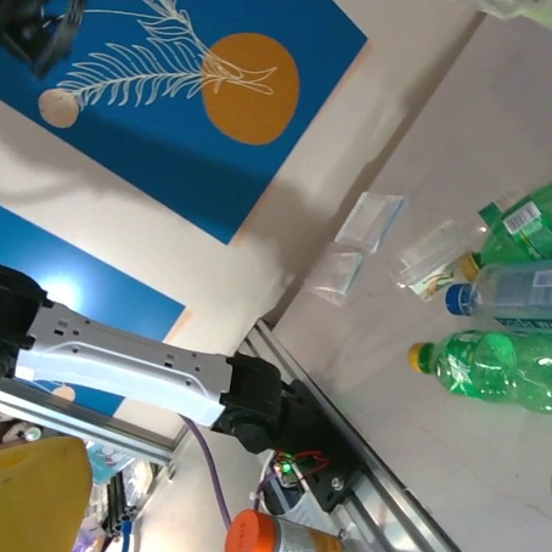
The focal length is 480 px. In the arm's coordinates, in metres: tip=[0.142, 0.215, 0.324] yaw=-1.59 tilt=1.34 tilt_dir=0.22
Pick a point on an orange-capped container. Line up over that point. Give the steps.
Orange-capped container: at (270, 547)
Going straight down, the gripper lands: right of the image
Gap right in the image ≈ -0.289 m
Gap up in the image ≈ 0.087 m
Image right, in the arm's axes = (cos(yaw), sin(yaw)) = (cos(-1.59), sin(-1.59)) = (-0.019, -1.000)
Image up, in the arm's axes = (-sin(yaw), cos(yaw)) = (1.000, -0.019)
Move = gap right × image right + gap up × image up = -0.289 × (-0.019, -1.000) + 0.087 × (1.000, -0.019) = (0.092, 0.287) m
Target = tip + move = (0.142, 0.215) + (0.092, 0.287) = (0.234, 0.502) m
Length of the move = √(0.092² + 0.287²) = 0.301 m
Lined up to begin with (within 0.02 m)? 0.301 ≥ 0.02, so no
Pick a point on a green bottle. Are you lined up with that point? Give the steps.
Green bottle: at (531, 371)
Going straight down, the gripper lands: right of the image
Gap right in the image ≈ -0.039 m
Gap up in the image ≈ 0.171 m
Image right, in the arm's axes = (cos(yaw), sin(yaw)) = (cos(-1.59), sin(-1.59)) = (-0.019, -1.000)
Image up, in the arm's axes = (-sin(yaw), cos(yaw)) = (1.000, -0.019)
Move = gap right × image right + gap up × image up = -0.039 × (-0.019, -1.000) + 0.171 × (1.000, -0.019) = (0.172, 0.036) m
Target = tip + move = (0.142, 0.215) + (0.172, 0.036) = (0.314, 0.251) m
Length of the move = √(0.172² + 0.036²) = 0.176 m
Lined up (within 0.02 m)? 0.176 ≥ 0.02, so no
